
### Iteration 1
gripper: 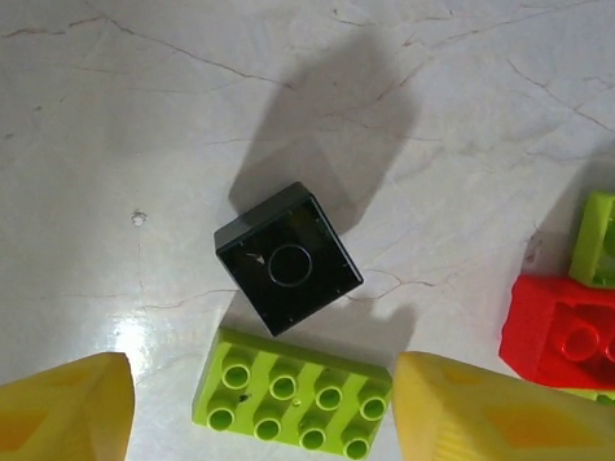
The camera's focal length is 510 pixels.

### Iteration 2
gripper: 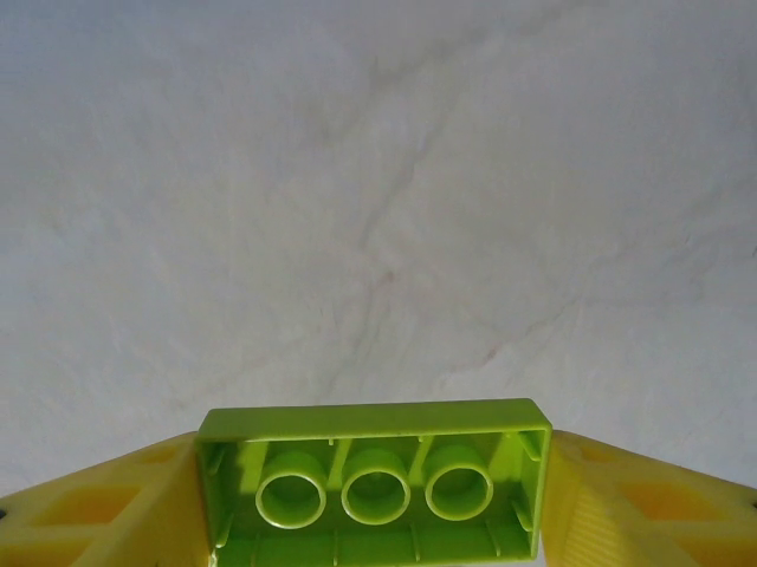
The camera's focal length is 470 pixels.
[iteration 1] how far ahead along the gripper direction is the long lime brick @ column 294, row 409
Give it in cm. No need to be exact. ~5 cm
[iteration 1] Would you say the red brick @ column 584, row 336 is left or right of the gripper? right
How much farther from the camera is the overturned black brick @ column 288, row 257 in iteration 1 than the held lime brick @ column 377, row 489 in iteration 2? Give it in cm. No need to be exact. 5 cm
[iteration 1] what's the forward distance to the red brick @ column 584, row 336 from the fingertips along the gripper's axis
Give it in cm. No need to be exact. ~6 cm
